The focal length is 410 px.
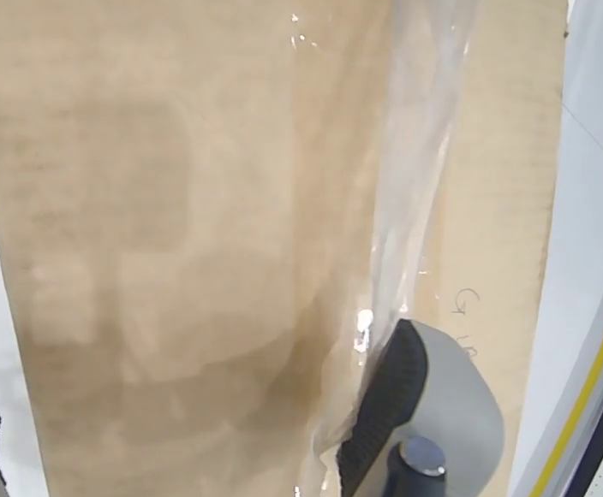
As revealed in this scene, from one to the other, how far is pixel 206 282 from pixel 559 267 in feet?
5.35

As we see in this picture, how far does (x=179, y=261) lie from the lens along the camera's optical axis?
135 mm

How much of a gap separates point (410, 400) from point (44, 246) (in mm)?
109

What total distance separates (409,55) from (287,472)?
0.16 meters

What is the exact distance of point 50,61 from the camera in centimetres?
11.2

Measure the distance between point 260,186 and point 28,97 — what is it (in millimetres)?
77

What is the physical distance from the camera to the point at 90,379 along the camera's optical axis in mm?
123

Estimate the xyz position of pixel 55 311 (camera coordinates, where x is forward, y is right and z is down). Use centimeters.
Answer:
(11.7, -7.8, 2.0)

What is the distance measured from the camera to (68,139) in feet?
0.38

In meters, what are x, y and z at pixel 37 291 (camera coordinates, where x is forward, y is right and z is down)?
(0.114, -0.082, 0.013)

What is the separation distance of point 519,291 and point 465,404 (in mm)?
149

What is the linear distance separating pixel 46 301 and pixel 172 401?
0.184ft

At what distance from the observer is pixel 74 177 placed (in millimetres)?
117

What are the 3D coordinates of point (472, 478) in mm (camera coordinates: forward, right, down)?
(83, 33, 45)

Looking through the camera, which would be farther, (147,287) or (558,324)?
(558,324)

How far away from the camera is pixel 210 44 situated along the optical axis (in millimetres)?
134

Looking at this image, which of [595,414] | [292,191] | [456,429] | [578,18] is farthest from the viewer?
[595,414]

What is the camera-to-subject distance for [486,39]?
0.639 feet

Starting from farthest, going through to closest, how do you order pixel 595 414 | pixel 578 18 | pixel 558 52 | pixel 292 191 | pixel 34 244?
pixel 595 414 → pixel 578 18 → pixel 558 52 → pixel 292 191 → pixel 34 244

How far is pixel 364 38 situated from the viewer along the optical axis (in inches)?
6.27

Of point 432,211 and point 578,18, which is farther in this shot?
point 578,18

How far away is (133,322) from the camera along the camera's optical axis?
0.422 ft
